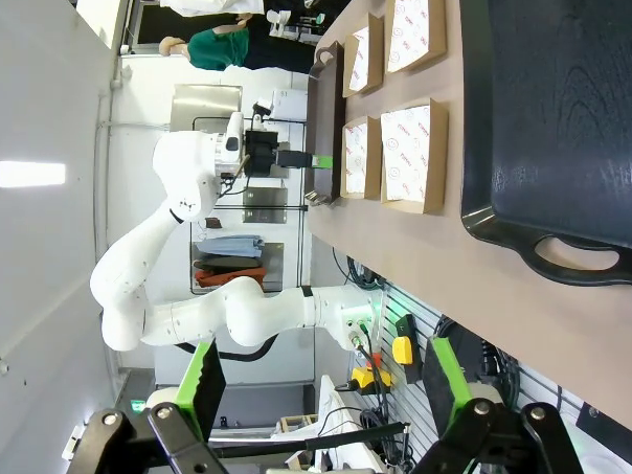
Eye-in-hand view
**is the large tray at (555, 118) more distant from the lens than pixel (277, 395)
Return a boolean.**
false

**What's the distance to pixel (525, 371) from the camera position, in feet?**
1.5 feet

**Need the closer of pixel (445, 291) and pixel (39, 339) to the camera.**
pixel (445, 291)

